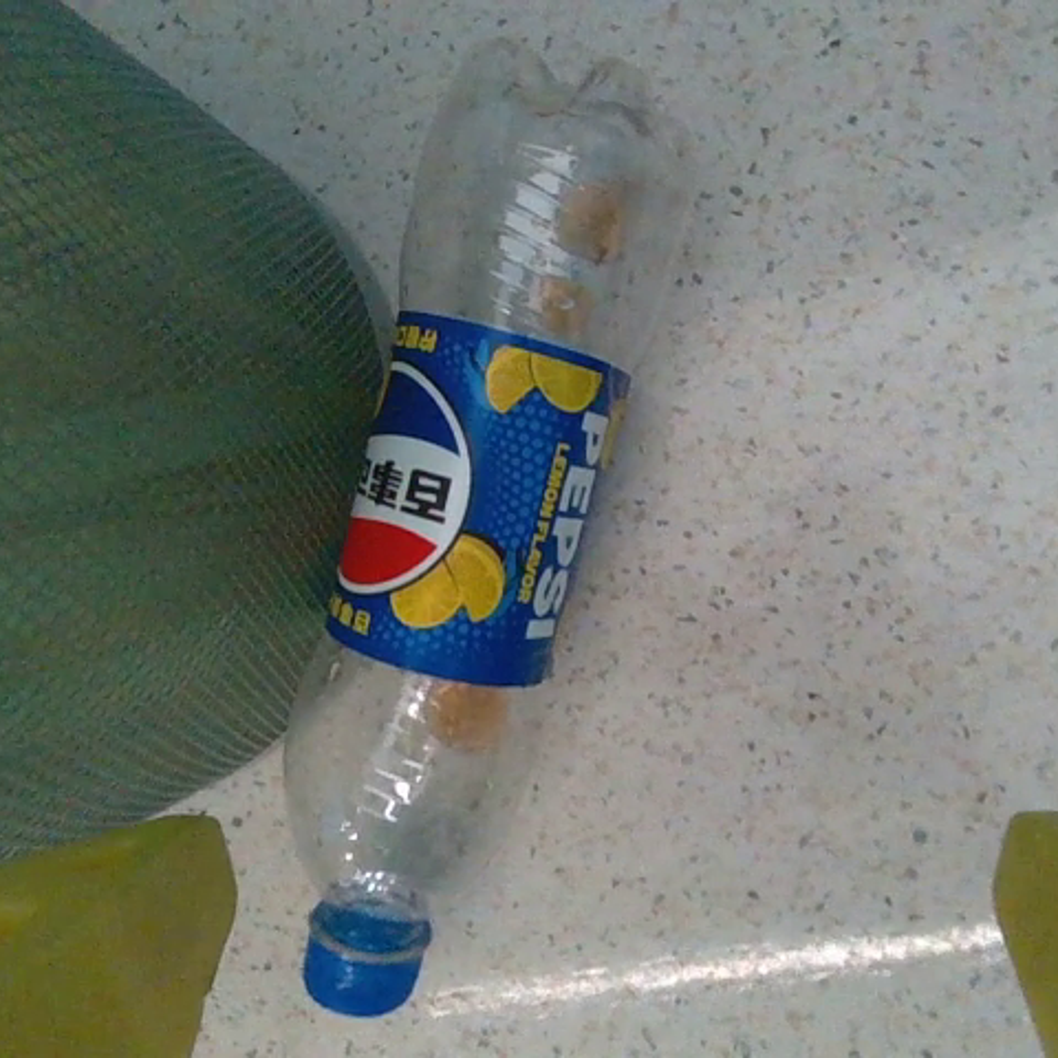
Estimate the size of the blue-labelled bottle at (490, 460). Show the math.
Real size ~ 22.5 cm
Opposite edges: (362, 1011), (577, 86)
Apparent size = sqrt((577 - 362)**2 + (1011 - 86)**2) = 950 px
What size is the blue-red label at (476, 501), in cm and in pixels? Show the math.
Real size ~ 7.5 cm
Opposite edges: (434, 673), (518, 335)
Apparent size = sqrt((518 - 434)**2 + (673 - 335)**2) = 348 px
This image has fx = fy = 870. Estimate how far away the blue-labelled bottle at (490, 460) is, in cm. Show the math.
Distance from the camera = focal length * real size / apparent size = 870 * 22.5 / 950 = 20.6 cm
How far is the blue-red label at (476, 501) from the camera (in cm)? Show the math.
Distance from the camera = focal length * real size / apparent size = 870 * 7.5 / 348 = 18.8 cm
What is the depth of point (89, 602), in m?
0.138
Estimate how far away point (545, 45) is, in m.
0.238
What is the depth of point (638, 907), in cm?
23.9
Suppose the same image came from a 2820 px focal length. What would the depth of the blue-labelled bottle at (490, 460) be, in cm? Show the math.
Distance from the camera = focal length * real size / apparent size = 2820 * 22.5 / 950 = 66.8 cm
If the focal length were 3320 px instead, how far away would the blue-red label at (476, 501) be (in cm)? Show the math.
Distance from the camera = focal length * real size / apparent size = 3320 * 7.5 / 348 = 71.6 cm
